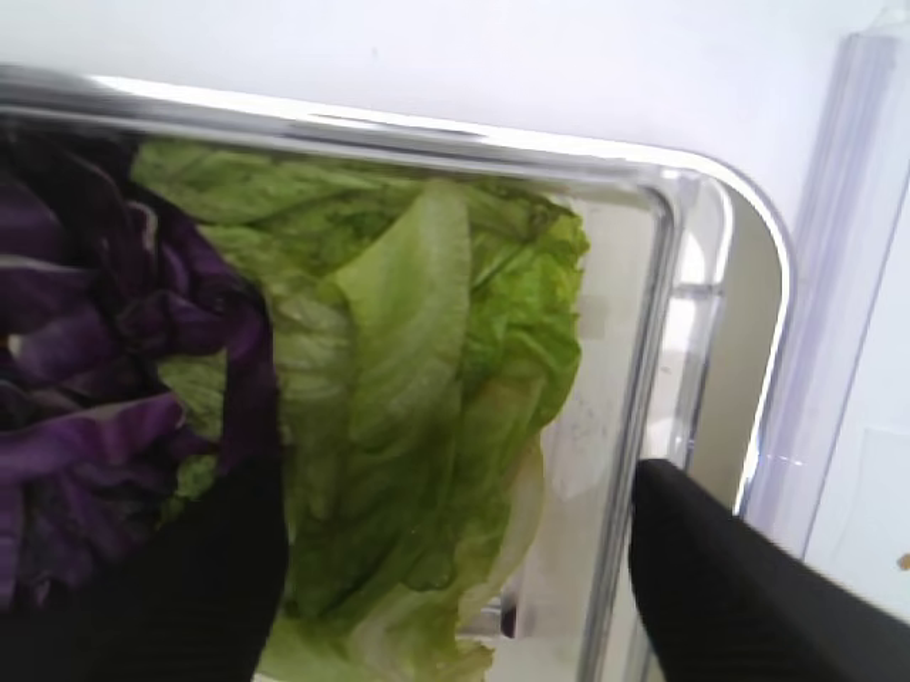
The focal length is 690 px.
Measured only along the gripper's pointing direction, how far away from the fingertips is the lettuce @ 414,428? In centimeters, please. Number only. 2.2
